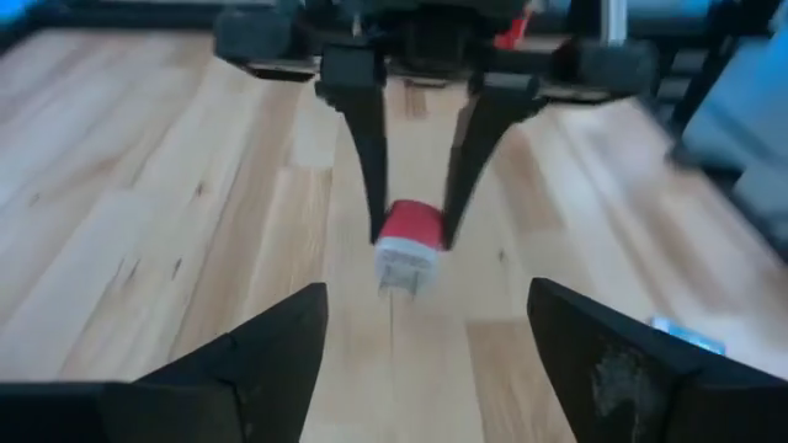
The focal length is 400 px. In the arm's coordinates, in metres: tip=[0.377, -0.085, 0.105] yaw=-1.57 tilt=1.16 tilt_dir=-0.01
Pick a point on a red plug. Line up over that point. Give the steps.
Red plug: at (409, 234)
Where the gripper would land: (413, 440)
Gap right in the image: about -0.004 m
Gap up in the image: about 0.060 m
Image right, in the arm's axes = (cos(yaw), sin(yaw)) = (cos(-1.57), sin(-1.57)) = (0.001, -1.000)
Image up, in the arm's axes = (-sin(yaw), cos(yaw)) = (1.000, 0.001)
Move = gap right * image right + gap up * image up = -0.004 * (0.001, -1.000) + 0.060 * (1.000, 0.001) = (0.060, 0.004) m
New position = tip + move = (0.377, -0.085) + (0.060, 0.004) = (0.437, -0.081) m
Length of the move = sqrt(0.060^2 + 0.004^2) = 0.060 m
Lined up before moving (within 0.02 m)? 0.060 >= 0.02, so no
